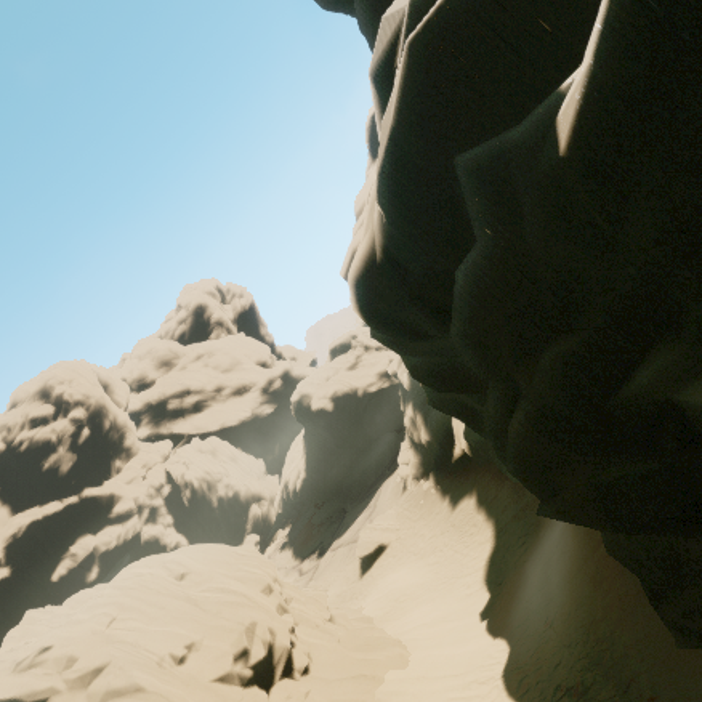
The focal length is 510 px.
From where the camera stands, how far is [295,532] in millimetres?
56658

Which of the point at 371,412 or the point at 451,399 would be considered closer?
the point at 451,399

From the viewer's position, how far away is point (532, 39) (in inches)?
132

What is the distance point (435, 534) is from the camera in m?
30.4

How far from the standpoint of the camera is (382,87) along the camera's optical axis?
15.7 feet

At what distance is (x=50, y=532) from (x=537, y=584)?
61.2m

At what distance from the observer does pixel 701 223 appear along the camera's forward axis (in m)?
2.24

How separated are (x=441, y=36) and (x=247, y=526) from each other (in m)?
71.4

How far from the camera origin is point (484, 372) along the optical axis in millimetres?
4409

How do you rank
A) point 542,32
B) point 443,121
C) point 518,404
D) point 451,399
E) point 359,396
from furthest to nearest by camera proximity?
1. point 359,396
2. point 451,399
3. point 518,404
4. point 443,121
5. point 542,32

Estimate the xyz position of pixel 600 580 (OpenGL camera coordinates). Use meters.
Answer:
(6.30, -5.70, -13.05)

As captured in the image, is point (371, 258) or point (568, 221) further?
point (371, 258)

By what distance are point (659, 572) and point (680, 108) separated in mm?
3961

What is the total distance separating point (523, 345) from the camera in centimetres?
392

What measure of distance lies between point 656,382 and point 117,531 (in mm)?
68110

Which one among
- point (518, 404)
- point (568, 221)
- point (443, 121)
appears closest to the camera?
point (568, 221)

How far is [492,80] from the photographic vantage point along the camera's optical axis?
360cm

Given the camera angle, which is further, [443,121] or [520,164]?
[443,121]

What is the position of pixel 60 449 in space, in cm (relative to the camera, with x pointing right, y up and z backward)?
(-3484, -1146, -6626)

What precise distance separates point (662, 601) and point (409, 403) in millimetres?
33682

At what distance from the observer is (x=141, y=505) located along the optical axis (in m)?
63.9

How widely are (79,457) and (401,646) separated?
2323 inches

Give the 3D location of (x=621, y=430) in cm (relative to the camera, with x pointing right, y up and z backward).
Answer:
(187, -53, -347)
